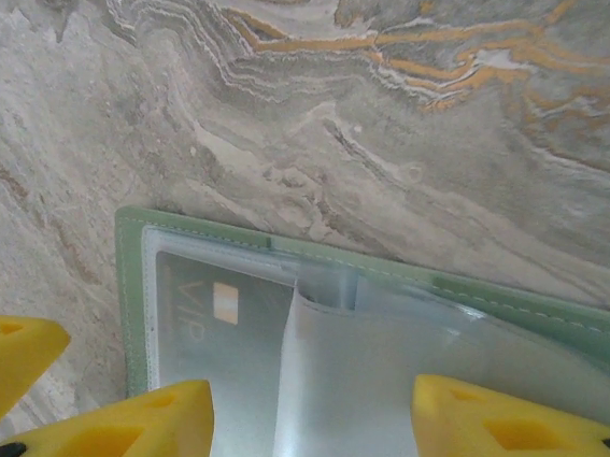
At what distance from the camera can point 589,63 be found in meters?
0.075

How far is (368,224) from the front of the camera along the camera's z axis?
10.2 cm

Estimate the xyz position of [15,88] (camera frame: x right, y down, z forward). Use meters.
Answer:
(-0.116, -0.056, 0.169)

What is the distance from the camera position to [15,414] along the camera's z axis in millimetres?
222

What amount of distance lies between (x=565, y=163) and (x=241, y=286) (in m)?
0.079

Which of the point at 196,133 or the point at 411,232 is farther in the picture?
the point at 196,133

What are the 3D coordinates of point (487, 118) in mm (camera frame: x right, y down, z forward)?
(37, -22, 85)

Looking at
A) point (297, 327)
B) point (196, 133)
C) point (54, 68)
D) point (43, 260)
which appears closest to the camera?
point (297, 327)

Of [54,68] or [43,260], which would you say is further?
[43,260]

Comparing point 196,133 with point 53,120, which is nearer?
point 196,133

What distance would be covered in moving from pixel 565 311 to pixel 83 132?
15.7 centimetres

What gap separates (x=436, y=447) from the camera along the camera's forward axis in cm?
7.8

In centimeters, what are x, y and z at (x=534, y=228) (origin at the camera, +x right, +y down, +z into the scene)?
(4.6, 0.0, 8.4)

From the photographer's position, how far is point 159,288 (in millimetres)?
129

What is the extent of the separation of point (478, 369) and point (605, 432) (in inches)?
1.05

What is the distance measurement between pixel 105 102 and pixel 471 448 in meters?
0.144

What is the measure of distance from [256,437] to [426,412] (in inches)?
2.37

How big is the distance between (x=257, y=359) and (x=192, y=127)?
0.229 ft

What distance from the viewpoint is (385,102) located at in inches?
3.73

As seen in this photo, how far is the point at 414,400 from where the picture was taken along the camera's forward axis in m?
0.091

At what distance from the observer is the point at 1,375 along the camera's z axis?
5.18 inches

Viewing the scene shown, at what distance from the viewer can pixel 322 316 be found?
3.94 inches

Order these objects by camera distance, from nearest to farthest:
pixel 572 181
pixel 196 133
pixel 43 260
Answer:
pixel 572 181
pixel 196 133
pixel 43 260
